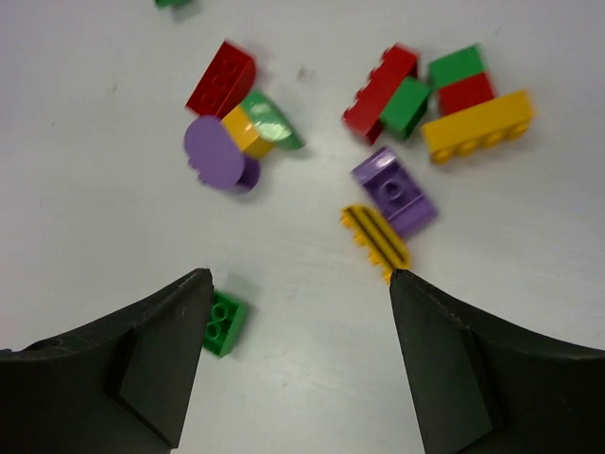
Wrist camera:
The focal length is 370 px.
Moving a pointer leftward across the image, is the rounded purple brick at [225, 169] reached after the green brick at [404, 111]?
Yes

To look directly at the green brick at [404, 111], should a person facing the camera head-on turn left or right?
Left

